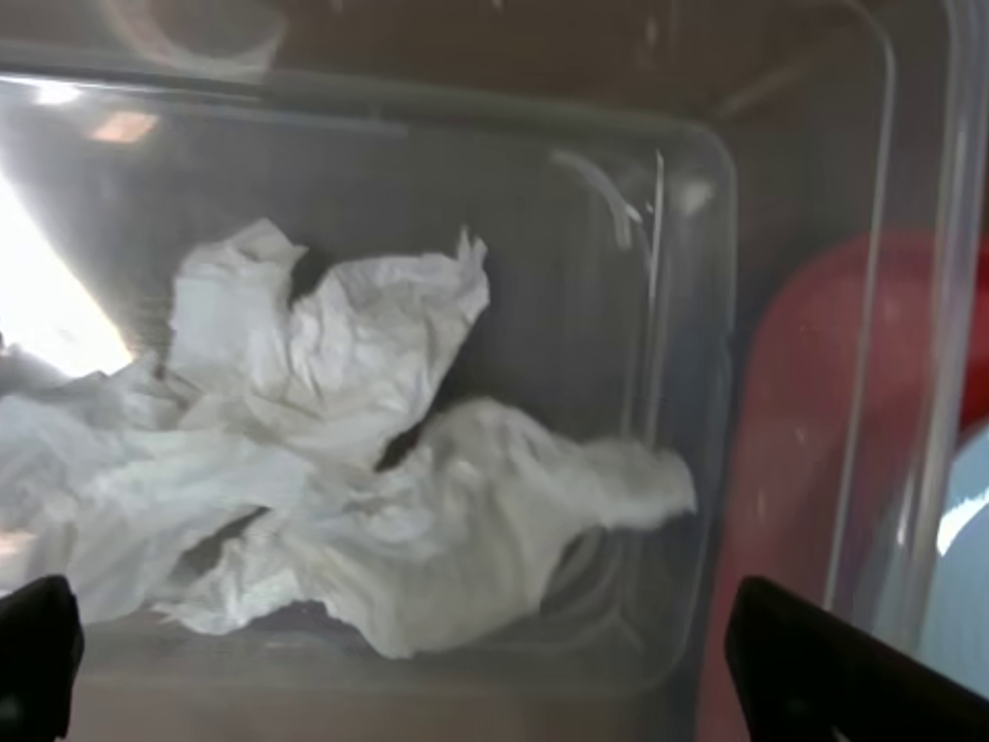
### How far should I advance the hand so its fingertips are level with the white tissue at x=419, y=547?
78 mm.

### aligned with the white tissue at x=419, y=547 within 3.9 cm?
No.

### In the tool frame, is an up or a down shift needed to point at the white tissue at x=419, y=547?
Down.

